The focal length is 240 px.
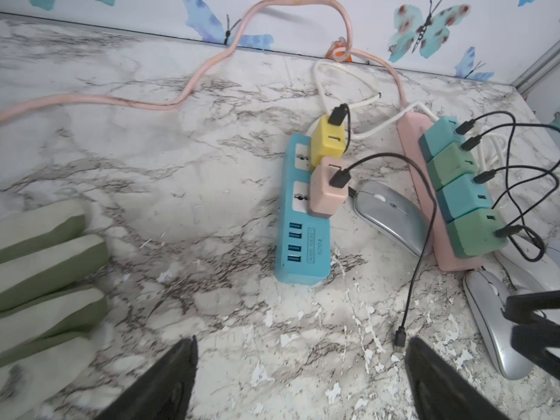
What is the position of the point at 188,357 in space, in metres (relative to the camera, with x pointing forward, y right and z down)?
(0.089, -0.033, 0.051)

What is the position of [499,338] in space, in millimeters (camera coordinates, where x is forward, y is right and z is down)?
(239, 242, 132)

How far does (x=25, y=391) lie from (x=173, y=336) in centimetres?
8.8

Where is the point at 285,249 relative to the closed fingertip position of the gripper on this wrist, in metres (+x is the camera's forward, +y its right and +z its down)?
(0.127, -0.001, -0.017)

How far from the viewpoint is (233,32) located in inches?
14.90

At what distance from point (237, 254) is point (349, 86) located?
32.2cm

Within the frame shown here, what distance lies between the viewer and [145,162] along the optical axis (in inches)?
10.36

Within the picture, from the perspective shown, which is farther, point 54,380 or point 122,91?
point 122,91

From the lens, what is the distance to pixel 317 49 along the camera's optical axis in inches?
16.70

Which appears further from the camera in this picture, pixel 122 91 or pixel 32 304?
pixel 122 91

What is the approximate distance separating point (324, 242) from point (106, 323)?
0.196 m

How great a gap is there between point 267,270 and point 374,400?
0.495 ft

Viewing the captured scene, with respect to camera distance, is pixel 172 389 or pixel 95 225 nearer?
pixel 172 389

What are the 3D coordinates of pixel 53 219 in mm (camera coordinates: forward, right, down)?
(218, -195, 8)

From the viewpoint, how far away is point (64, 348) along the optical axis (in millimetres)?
177

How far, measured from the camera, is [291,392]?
20.2cm

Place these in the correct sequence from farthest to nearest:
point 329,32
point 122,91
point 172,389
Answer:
point 329,32, point 122,91, point 172,389

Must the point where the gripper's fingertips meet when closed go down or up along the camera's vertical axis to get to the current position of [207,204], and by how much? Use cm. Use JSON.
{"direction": "up", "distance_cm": 5.7}

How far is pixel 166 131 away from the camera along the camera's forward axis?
284 mm

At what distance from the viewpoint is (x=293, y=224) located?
0.774 ft

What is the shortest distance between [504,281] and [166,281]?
1.369 feet

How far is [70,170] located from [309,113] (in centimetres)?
28.4

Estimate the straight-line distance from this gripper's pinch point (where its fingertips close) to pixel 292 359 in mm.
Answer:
141

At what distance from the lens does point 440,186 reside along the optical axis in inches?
11.34

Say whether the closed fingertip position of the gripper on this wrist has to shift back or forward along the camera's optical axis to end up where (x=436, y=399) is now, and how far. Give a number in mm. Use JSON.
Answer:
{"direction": "back", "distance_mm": 24}

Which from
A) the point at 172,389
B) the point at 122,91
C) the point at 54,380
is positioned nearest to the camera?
the point at 172,389

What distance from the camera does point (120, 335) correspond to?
0.647ft
